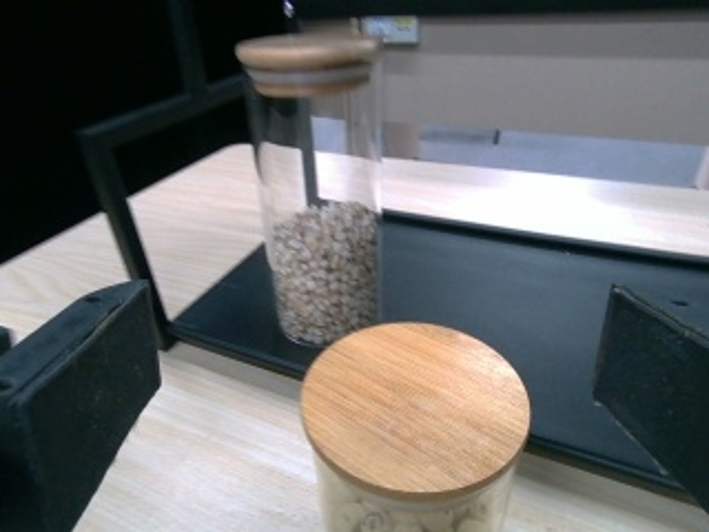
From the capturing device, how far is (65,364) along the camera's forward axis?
0.064m

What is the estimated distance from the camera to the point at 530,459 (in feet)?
0.750

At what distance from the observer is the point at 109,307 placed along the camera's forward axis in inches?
3.08

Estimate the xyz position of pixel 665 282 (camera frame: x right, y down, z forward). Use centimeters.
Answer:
(22.1, 1.2, 35.2)

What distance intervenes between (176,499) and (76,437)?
0.562 ft

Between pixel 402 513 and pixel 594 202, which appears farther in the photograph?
pixel 594 202

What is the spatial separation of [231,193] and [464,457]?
0.423 meters

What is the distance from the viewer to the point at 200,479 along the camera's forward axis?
22.0cm

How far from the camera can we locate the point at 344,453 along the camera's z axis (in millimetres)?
148

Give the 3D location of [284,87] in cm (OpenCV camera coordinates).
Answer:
(-3.0, -7.6, 20.5)

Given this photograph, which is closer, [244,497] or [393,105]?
[244,497]

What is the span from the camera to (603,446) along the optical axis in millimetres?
235

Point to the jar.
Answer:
(415, 413)

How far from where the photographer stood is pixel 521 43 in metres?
1.613

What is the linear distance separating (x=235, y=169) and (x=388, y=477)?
50.2 centimetres

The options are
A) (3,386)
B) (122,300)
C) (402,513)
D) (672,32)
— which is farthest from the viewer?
(672,32)

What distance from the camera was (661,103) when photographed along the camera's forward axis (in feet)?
5.088

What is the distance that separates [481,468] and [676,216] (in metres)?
0.399
